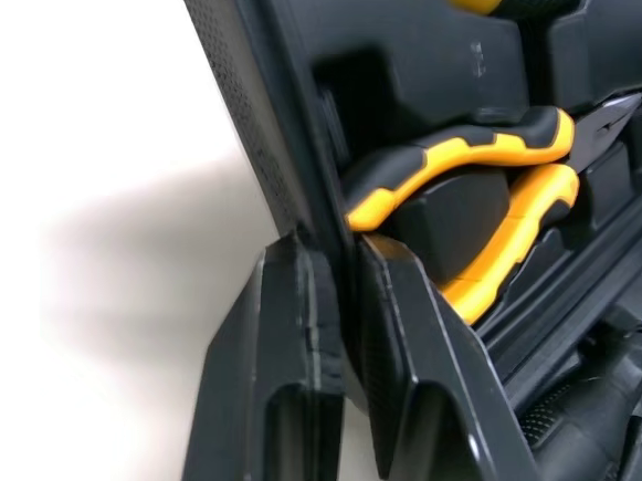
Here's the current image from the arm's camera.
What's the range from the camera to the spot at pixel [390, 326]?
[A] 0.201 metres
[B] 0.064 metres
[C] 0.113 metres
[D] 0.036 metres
B
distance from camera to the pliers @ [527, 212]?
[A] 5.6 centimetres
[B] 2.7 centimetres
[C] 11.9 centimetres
C
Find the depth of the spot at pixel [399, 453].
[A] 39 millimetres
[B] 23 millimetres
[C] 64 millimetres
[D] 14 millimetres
C
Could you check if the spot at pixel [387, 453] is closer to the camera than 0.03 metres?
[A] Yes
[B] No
B
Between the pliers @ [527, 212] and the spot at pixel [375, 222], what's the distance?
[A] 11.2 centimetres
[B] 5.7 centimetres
B
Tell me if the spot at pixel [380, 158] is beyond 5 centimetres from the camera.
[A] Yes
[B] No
A
